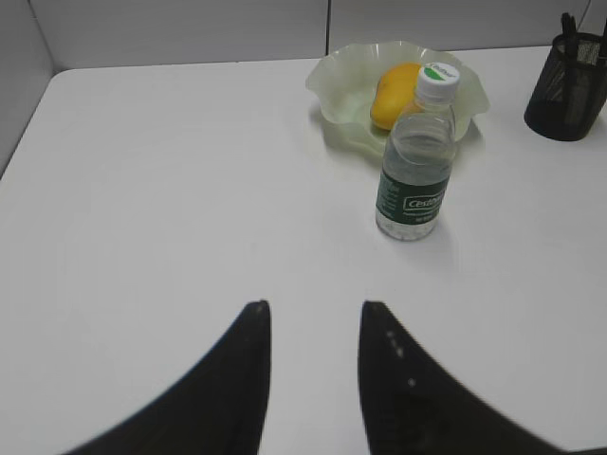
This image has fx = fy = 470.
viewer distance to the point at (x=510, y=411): 34.7 cm
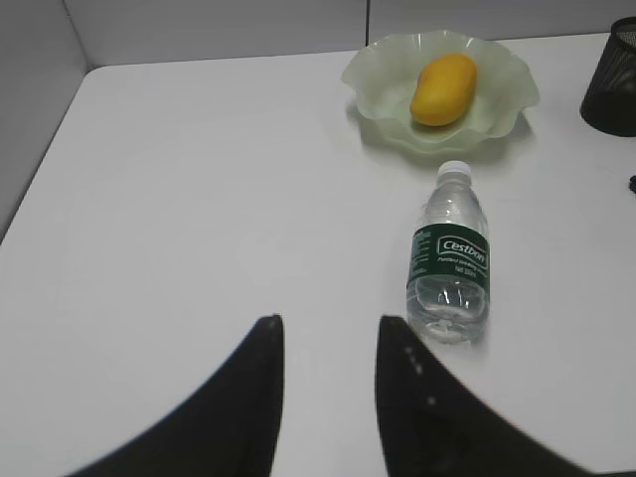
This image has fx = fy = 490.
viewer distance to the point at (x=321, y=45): 70.0 cm
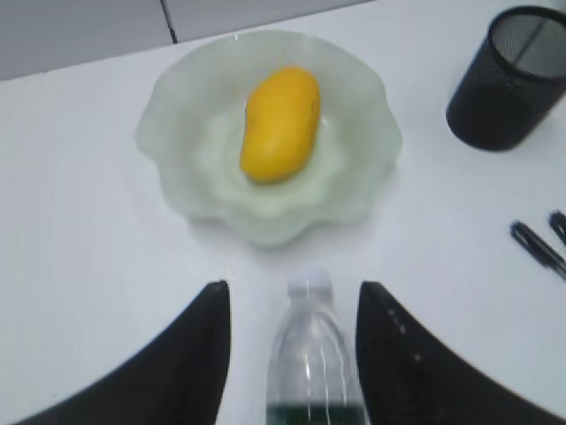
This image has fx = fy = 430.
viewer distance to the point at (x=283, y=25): 47.9 cm
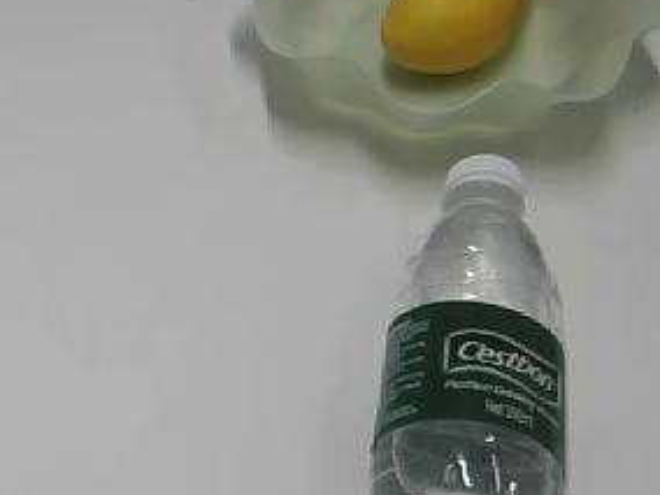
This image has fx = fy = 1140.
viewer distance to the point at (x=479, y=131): 55.3 cm
